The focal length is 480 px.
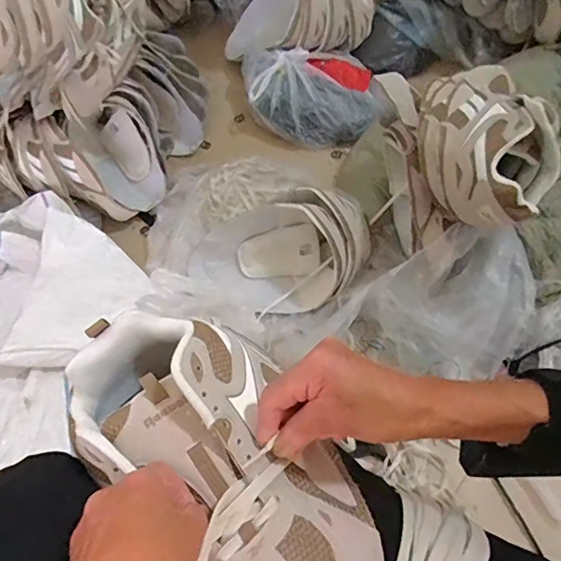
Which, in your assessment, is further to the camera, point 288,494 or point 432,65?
point 432,65

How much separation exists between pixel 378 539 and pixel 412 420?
3.57 inches

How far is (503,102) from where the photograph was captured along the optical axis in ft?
2.004

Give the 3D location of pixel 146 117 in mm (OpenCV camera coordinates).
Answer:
(-244, -297, 873)

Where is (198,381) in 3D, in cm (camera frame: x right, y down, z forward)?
(-5.4, 6.7, 31.5)

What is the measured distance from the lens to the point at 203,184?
0.843 metres

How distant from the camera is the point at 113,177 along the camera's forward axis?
35.85 inches

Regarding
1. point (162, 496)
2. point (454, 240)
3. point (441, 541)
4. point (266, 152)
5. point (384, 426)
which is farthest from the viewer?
point (266, 152)

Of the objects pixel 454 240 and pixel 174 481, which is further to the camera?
pixel 454 240

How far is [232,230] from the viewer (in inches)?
30.33

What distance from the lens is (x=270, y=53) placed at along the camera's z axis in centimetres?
93.0

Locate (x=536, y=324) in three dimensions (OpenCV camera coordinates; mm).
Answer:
(362, 62, 677)

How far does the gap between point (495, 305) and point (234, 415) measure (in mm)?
475

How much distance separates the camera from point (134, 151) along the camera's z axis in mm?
888

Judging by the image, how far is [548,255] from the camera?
0.697m

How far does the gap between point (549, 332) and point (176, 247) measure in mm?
598

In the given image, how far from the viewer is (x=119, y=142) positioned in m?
0.896

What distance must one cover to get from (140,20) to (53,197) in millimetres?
329

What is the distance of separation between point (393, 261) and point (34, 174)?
0.618 meters

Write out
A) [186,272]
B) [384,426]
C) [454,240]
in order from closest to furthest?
[384,426]
[454,240]
[186,272]

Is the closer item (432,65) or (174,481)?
(174,481)

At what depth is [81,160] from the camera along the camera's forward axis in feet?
2.670

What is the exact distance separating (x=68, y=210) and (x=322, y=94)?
1.688 feet
